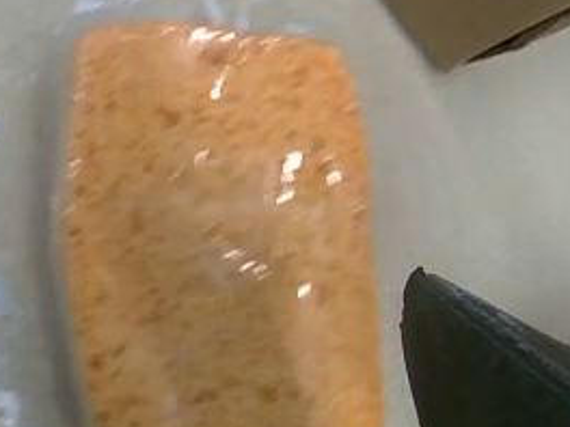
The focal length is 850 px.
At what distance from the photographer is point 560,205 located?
250 millimetres

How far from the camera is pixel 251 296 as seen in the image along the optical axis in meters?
0.19

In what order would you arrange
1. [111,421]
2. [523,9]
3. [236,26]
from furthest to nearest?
[236,26]
[523,9]
[111,421]

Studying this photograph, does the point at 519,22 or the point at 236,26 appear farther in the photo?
the point at 236,26

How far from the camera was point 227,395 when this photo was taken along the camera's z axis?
0.614ft

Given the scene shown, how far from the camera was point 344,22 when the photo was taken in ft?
0.78

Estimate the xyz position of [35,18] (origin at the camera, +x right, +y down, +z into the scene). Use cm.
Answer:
(-6.5, -5.1, 21.4)

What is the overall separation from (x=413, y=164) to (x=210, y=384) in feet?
0.29

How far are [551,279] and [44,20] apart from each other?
6.11 inches

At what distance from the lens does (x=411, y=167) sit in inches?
9.41

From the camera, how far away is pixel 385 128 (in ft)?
0.78

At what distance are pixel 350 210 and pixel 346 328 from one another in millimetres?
27

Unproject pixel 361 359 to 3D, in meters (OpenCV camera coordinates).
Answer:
(0.017, 0.033, 0.197)

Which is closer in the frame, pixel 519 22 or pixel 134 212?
pixel 134 212

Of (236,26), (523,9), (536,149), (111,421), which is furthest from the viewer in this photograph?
(536,149)

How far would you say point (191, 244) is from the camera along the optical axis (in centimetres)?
18.8

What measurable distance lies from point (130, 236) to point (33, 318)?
1.73 inches

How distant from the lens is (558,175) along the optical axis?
0.822ft

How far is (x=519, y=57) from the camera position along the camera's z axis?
0.25 m

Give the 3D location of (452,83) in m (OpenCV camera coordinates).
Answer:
(0.046, -0.036, 0.244)

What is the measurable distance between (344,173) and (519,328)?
0.273ft

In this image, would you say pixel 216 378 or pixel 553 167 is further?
pixel 553 167

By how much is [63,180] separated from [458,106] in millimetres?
116
